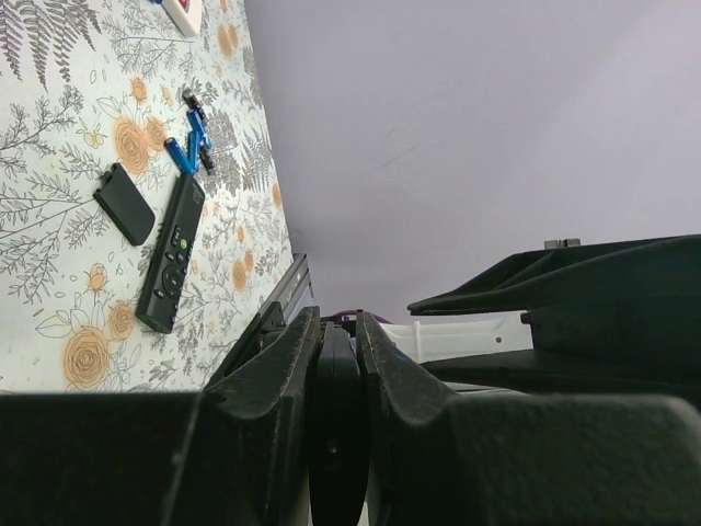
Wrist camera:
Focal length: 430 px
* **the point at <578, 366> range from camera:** 0.183 metres
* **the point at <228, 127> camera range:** 0.543 metres
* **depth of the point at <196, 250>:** 0.437 metres
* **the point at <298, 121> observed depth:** 0.731 metres
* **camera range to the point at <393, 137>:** 0.721 metres
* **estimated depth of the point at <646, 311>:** 0.177 metres
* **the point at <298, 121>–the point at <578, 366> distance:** 0.645 metres
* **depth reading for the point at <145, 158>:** 0.366 metres
